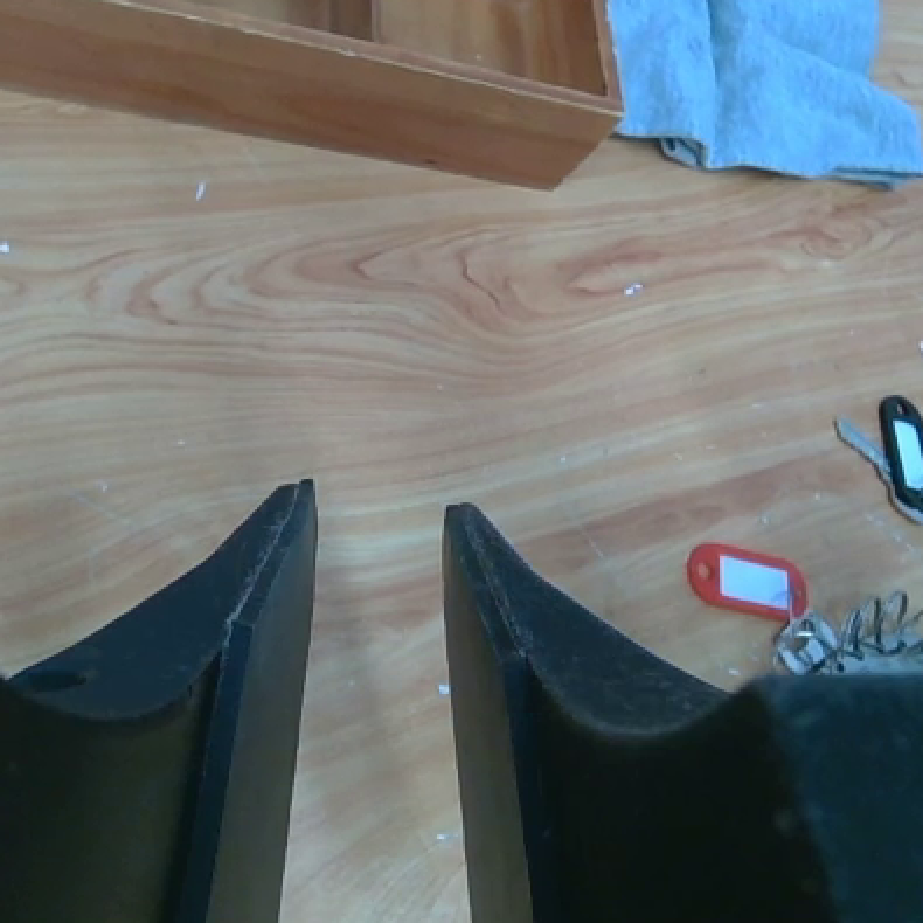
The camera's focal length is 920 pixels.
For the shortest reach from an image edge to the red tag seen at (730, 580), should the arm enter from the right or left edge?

right

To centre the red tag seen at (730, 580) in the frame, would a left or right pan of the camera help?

right

